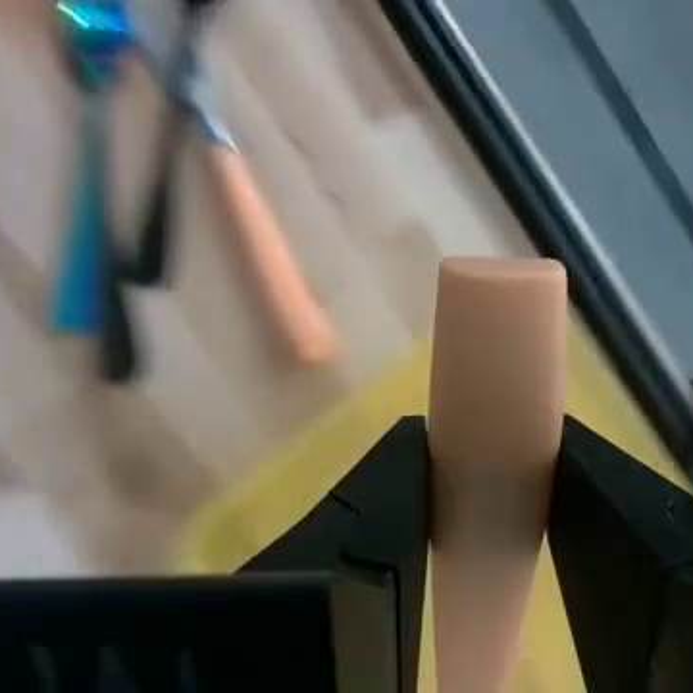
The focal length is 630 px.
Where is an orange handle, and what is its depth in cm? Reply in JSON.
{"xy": [303, 324], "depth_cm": 30.2}
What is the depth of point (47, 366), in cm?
25.8
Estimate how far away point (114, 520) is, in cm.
25.7
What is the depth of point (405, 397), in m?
0.314
